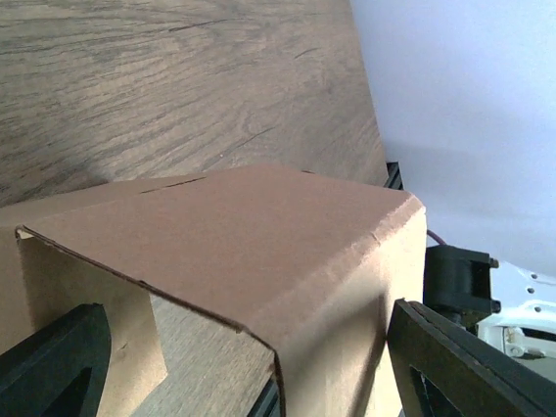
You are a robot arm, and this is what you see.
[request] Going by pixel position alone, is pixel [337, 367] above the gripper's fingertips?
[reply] no
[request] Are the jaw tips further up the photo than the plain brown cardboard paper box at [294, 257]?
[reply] no
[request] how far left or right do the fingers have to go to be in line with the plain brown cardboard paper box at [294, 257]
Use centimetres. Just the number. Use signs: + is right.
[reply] 0.9
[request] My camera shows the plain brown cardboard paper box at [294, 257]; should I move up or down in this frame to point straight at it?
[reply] up
